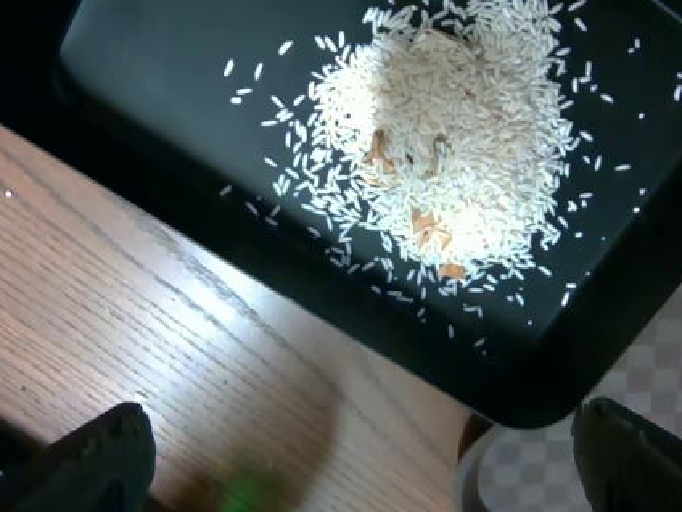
What's the distance from the claw tips to the black tray seen at (100,42) (centimetres)?
20.1
